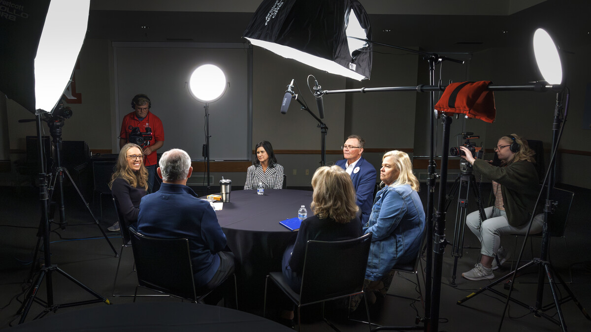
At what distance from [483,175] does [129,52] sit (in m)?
5.73

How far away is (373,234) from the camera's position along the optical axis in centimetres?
231

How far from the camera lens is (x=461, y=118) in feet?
23.7

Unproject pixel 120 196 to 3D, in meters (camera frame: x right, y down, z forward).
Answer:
(-1.31, 0.23, 2.77)

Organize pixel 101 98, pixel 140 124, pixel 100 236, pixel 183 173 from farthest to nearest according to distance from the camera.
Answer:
1. pixel 101 98
2. pixel 140 124
3. pixel 100 236
4. pixel 183 173

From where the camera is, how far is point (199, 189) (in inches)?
254

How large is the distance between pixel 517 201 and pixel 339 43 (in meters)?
2.27

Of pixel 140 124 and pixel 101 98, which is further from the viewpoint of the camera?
pixel 101 98

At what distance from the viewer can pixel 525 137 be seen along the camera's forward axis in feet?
23.9

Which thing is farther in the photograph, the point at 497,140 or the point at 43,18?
the point at 497,140

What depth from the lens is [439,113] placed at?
4.74 feet

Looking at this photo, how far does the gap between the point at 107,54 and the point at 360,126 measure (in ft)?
14.8

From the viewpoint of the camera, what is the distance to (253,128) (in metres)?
6.45

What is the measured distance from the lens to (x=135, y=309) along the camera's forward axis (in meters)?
1.19

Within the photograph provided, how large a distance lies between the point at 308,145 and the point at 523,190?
4.12m

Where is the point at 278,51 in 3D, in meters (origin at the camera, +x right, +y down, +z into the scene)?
(-0.10, -0.64, 2.06)

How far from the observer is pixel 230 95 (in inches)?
252

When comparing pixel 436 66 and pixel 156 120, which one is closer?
pixel 156 120

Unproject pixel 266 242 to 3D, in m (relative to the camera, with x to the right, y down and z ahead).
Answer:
(-0.17, 0.46, 2.22)

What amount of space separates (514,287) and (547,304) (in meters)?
0.29

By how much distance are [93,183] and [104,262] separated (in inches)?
85.5

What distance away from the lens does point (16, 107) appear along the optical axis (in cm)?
616

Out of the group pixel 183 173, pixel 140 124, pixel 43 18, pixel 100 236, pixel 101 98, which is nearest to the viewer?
pixel 43 18
